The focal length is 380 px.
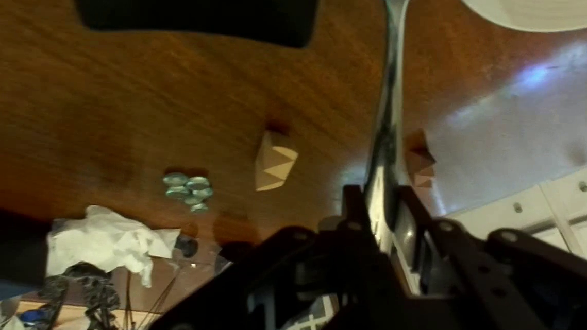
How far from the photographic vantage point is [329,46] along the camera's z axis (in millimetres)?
236

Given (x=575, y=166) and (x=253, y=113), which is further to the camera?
(x=575, y=166)

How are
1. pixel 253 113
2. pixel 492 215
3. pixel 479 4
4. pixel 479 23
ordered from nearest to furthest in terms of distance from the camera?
pixel 479 4
pixel 479 23
pixel 253 113
pixel 492 215

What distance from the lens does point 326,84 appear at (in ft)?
0.88

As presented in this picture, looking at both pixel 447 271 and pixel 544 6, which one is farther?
pixel 544 6

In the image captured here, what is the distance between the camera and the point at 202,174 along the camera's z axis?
0.35 metres

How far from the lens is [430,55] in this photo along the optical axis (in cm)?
25.5

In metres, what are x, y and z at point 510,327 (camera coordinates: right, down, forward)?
(0.043, 0.032, 0.073)

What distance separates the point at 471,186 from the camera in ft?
1.58

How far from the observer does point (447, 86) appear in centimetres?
28.8

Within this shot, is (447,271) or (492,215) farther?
(492,215)

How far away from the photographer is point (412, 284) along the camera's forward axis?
13.0cm

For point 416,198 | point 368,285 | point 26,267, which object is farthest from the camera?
point 26,267

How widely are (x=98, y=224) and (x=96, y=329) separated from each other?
133mm

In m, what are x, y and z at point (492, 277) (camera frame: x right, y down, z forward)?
(0.050, 0.028, 0.092)

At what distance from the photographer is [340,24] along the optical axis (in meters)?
0.22

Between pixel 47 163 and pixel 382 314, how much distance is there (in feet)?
1.02

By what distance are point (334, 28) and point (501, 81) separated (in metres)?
0.16

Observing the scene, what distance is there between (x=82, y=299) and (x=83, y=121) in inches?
10.61

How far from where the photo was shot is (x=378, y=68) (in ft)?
0.85

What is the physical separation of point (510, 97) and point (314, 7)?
0.22 metres

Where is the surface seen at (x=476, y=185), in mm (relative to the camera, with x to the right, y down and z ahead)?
(236, 27, 480)

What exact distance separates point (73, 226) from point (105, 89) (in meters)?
0.20
